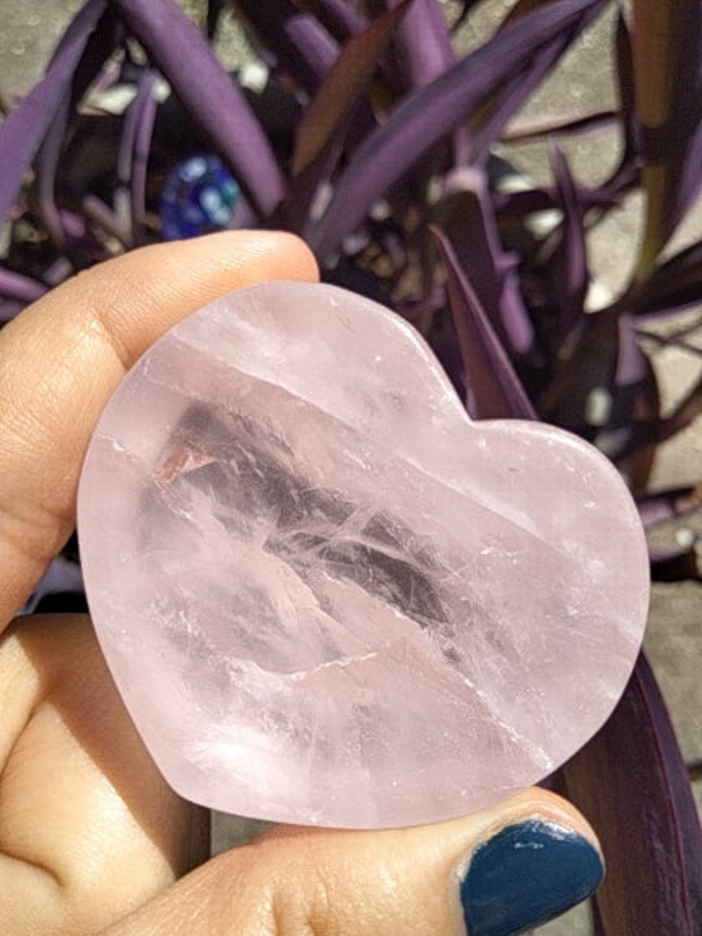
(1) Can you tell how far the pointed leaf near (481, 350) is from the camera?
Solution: 37.4 centimetres.
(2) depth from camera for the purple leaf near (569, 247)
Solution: 42.5 centimetres.
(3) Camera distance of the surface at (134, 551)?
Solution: 35.1 centimetres.
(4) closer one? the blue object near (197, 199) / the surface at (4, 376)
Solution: The surface at (4, 376).
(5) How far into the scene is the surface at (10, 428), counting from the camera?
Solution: 37.7 centimetres.
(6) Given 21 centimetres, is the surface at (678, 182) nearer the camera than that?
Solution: No.
